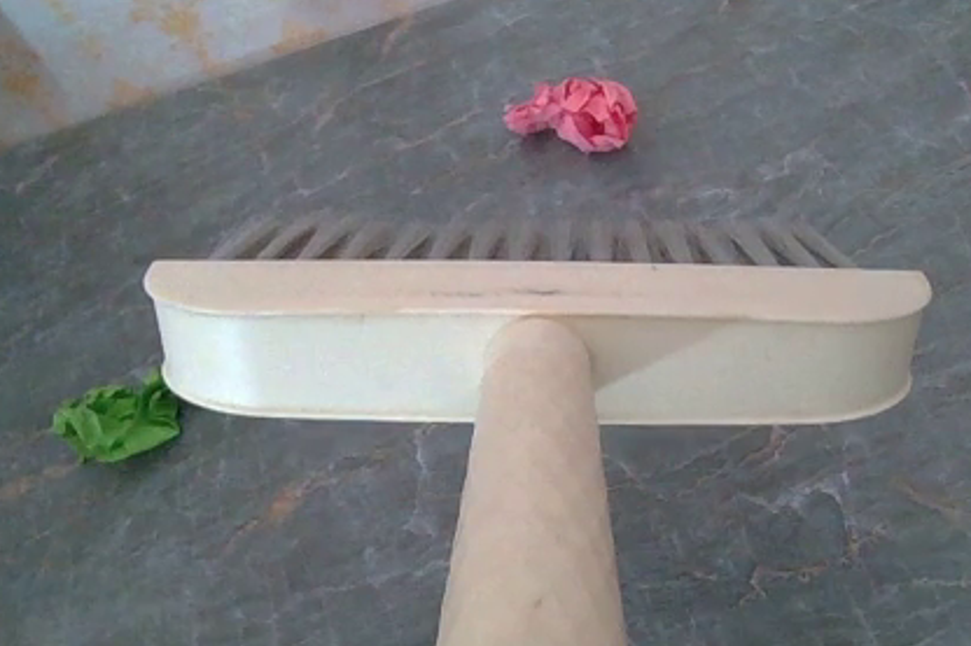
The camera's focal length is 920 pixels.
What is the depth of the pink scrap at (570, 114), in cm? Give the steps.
Real size ≈ 2.7 cm
Opposite edges: (564, 139), (581, 78)
Apparent size = √((581 − 564)² + (139 − 78)²) = 63 px
Distance from the camera = focal length × real size ÷ apparent size = 920 × 2.7 ÷ 63 = 39.4 cm
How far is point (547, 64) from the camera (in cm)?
47.5
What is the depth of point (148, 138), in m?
0.586
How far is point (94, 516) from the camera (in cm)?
40.8
